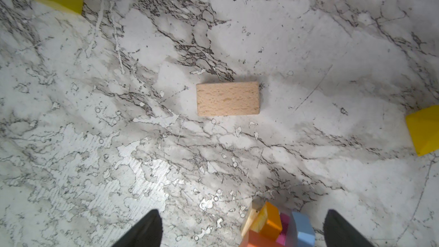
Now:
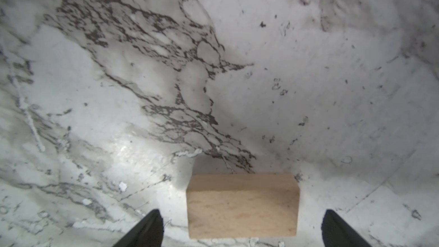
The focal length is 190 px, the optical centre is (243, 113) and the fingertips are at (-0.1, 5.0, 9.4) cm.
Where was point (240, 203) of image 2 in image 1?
[225, 91]
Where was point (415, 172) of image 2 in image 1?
[336, 80]
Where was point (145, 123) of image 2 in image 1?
[176, 55]
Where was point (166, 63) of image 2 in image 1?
[187, 22]
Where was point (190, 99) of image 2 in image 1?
[199, 40]
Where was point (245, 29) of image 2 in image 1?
[226, 2]
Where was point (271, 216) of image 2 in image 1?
[243, 99]
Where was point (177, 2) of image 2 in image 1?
out of view
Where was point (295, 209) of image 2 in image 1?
[257, 95]
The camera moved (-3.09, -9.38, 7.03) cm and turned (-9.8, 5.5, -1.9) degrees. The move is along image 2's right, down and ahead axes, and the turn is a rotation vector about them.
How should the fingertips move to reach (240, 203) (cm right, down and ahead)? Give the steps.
Same point in image 1: (225, 91)
Lens distortion: small
Corrected for the turn = (225, 91) rotated by (9.8, -5.5, 1.9) degrees = (207, 56)
Disparity in y = 56 - 203 = -147 px
Pixels from centre = 56 - 113 = -57 px
Depth = (focal length * move down - pixels from centre * move ahead) / disparity = (190 * (-9.38) - (-57) * 7.03) / (-147) = (-1782.2 - (-400.71)) / (-147) = -1381.49 / (-147) = 9.4 cm
Right of the camera ~ -0.2 cm
Down from the camera ~ 4.2 cm
Offset = (right, down, depth) - fingertips = (-0.2, 4.2, 9.4) - (-0.1, 5.0, 9.4) = (-0.1, -0.8, 0.0) cm
Between the fingers? yes
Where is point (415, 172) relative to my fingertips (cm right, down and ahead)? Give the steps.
Same point in image 1: (336, 80)
Lens distortion: small
Corrected for the turn = (336, 80) rotated by (9.8, -5.5, 1.9) degrees = (319, 50)
Disparity in y = 50 - 172 = -122 px
Pixels from centre = 50 - 113 = -63 px
Depth = (focal length * move down - pixels from centre * move ahead) / disparity = (190 * (-9.38) - (-63) * 7.03) / (-122) = (-1782.2 - (-442.89)) / (-122) = -1339.31 / (-122) = 11.0 cm
Right of the camera ~ 10.0 cm
Down from the camera ~ 3.2 cm
Offset = (right, down, depth) - fingertips = (10.0, 3.2, 11.0) - (-0.1, 5.0, 9.4) = (10.1, -1.8, 1.6) cm
Between the fingers? no
